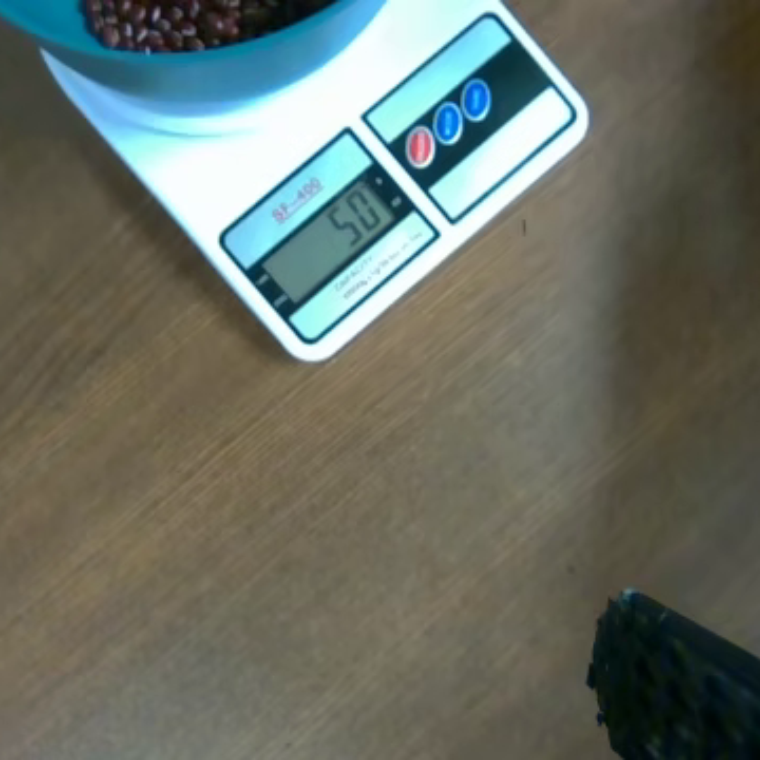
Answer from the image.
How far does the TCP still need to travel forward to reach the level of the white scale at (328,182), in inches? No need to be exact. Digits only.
8
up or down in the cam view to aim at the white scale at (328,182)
up
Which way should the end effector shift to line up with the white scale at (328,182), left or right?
right
